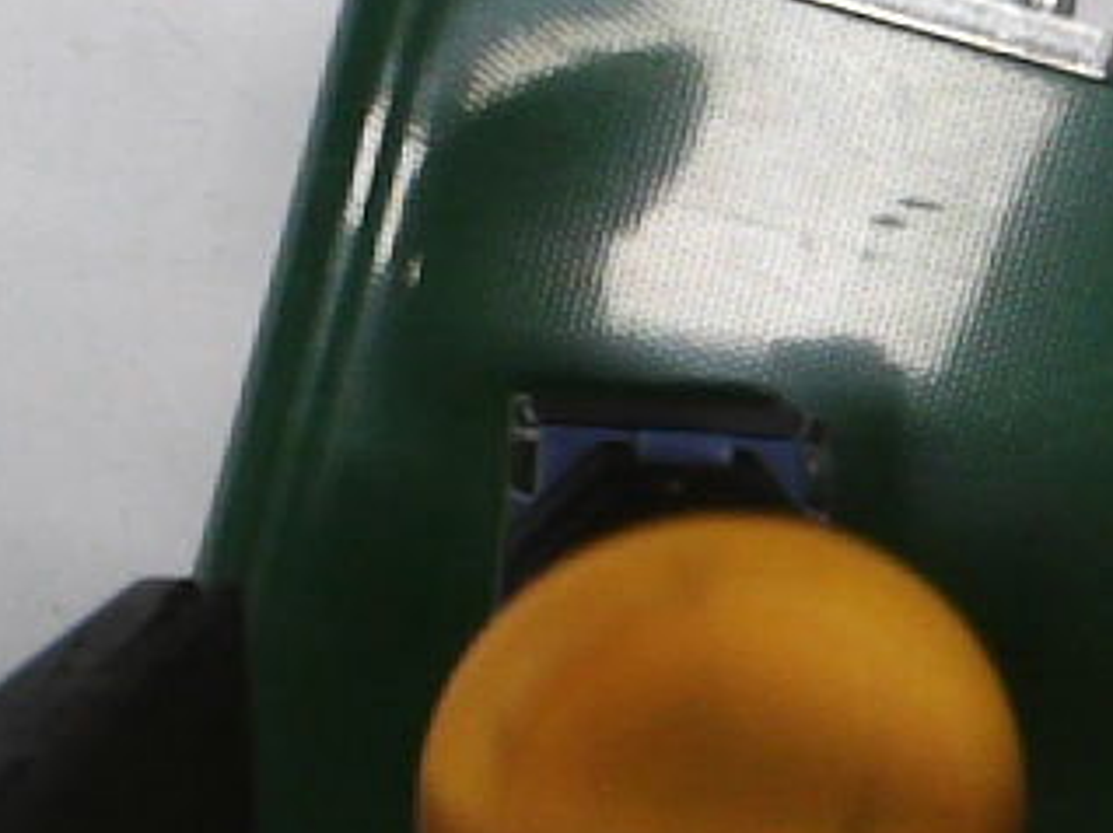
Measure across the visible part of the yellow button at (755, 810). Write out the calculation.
True size: about 3.9 cm
Opposite edges: (418, 810), (1023, 810)
Apparent size = 1023 - 418 = 605 px
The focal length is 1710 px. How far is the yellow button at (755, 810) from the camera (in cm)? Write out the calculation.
Distance from the camera = focal length * true size / apparent size = 1710 * 3.9 / 605 = 11.0 cm
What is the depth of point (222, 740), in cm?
11.0
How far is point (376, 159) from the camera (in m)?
0.173
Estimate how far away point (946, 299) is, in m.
0.177
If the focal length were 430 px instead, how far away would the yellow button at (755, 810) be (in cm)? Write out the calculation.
Distance from the camera = focal length * true size / apparent size = 430 * 3.9 / 605 = 2.8 cm
